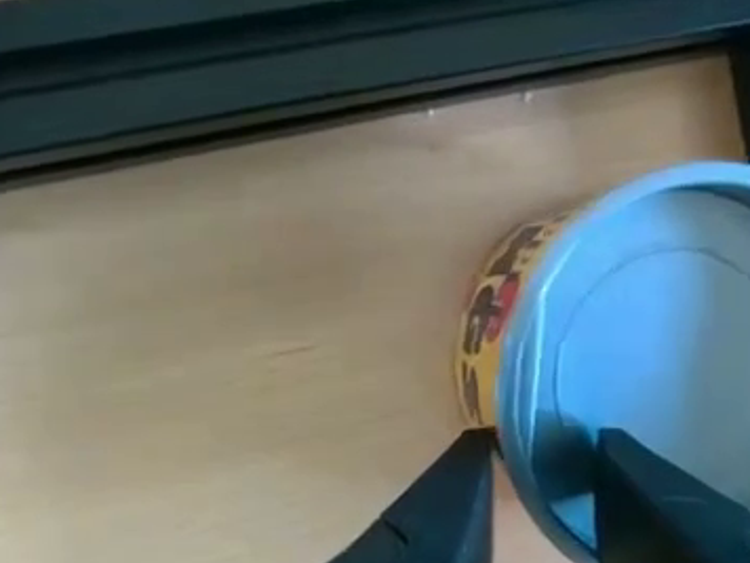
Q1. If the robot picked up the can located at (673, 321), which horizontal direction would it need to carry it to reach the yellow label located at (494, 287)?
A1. left

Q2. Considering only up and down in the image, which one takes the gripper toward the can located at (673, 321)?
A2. up

